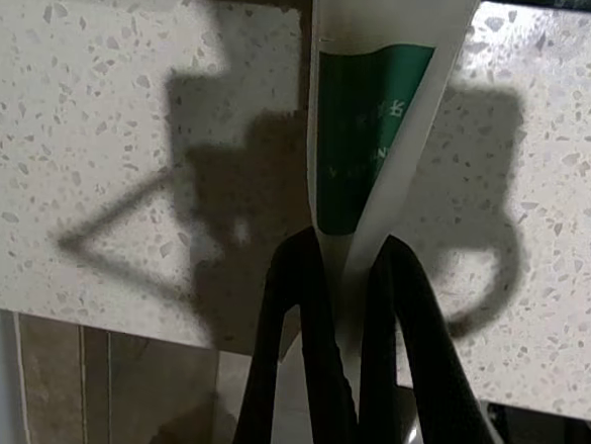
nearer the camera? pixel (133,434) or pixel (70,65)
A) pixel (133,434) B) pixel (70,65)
B)

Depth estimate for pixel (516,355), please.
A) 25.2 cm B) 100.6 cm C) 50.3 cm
A)

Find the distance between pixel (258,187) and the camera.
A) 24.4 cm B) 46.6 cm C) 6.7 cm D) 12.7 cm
A)

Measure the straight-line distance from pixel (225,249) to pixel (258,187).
2.9 cm

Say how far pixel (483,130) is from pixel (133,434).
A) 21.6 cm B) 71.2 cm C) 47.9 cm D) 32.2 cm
B)

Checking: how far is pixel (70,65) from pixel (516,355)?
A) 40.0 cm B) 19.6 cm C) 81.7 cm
B)

